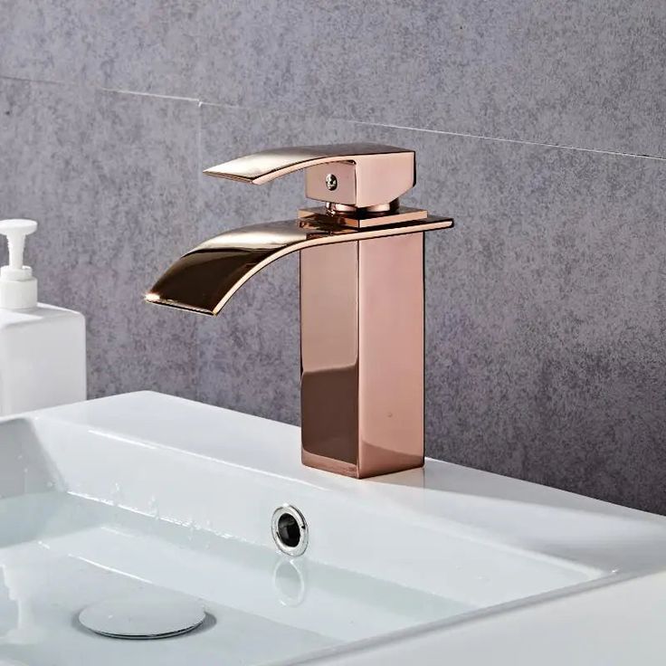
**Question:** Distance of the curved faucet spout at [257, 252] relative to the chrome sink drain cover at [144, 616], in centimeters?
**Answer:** 19.0 cm

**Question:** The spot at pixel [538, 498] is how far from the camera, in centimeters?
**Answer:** 114.7 cm

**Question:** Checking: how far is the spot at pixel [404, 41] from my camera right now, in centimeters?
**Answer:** 130.5 cm

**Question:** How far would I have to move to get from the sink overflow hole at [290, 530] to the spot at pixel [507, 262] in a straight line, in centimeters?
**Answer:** 21.4 cm

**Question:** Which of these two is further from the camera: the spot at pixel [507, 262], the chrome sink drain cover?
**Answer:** The spot at pixel [507, 262]

